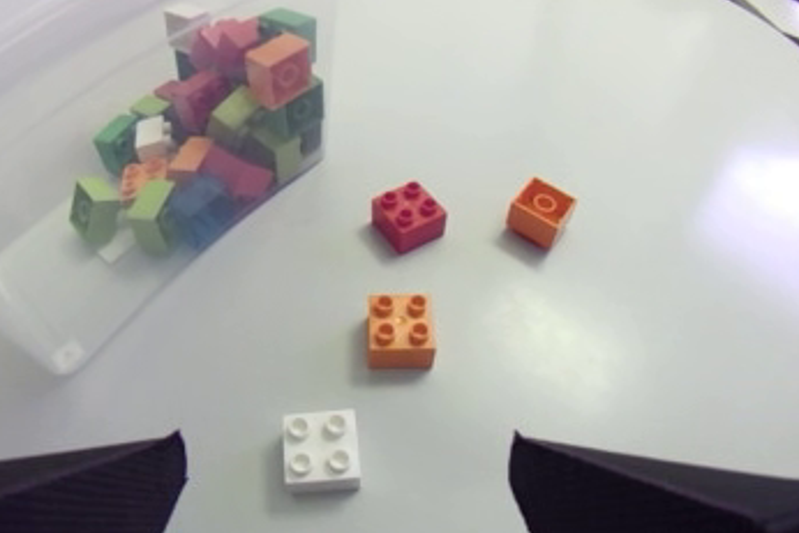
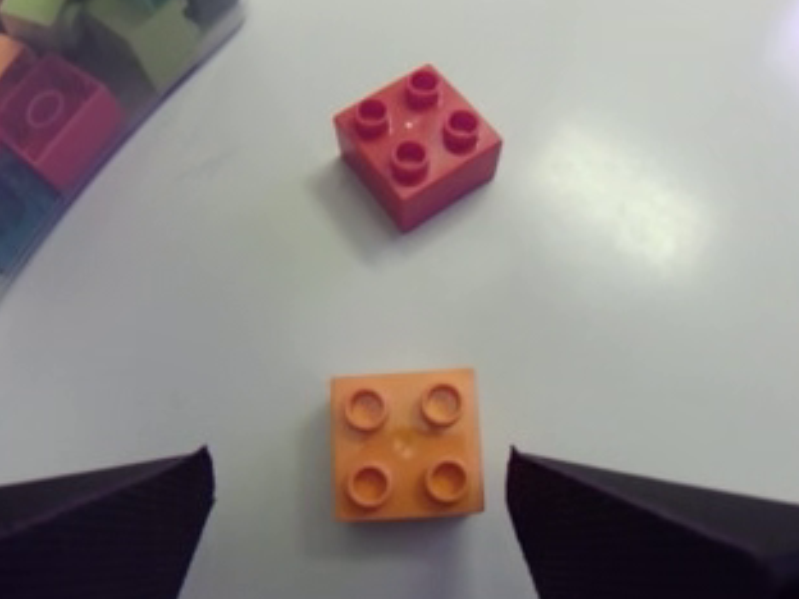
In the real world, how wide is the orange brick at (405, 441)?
3.1 cm
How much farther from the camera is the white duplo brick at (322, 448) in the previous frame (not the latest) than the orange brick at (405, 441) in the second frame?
9.6 cm
